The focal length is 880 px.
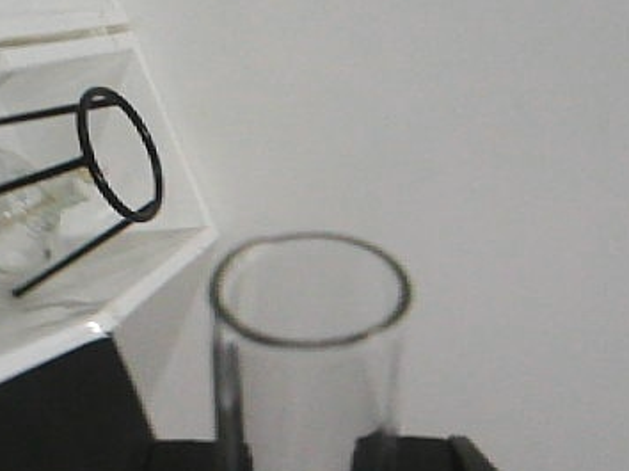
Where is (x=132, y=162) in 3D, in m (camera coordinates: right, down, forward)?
(-0.125, -0.050, 0.603)

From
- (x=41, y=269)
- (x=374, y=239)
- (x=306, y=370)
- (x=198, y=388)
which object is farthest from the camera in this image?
(x=198, y=388)

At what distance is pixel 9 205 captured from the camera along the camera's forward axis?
49.7 centimetres

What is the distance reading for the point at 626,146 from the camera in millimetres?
562

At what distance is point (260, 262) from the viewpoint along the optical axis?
112 mm

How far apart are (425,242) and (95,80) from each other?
246mm

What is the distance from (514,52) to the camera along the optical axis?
55.6 centimetres

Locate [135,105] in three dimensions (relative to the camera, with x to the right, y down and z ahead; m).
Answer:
(-0.121, -0.088, 0.601)

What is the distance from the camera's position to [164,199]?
613mm

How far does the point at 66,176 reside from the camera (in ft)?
1.766

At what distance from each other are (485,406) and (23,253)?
0.330 metres

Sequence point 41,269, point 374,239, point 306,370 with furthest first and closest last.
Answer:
point 374,239 → point 41,269 → point 306,370

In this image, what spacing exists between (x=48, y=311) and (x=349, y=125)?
0.747 feet

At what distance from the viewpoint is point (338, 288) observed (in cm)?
10.3

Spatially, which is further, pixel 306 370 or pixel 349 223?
pixel 349 223

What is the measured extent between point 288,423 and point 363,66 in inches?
19.53

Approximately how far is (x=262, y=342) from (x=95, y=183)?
480 millimetres

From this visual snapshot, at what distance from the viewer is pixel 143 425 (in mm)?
688

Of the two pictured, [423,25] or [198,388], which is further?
[198,388]

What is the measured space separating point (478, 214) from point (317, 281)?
49.5cm

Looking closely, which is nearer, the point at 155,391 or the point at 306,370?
the point at 306,370

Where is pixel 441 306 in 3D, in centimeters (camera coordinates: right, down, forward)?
(8.8, 5.0, 60.7)

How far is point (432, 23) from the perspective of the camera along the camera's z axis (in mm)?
559
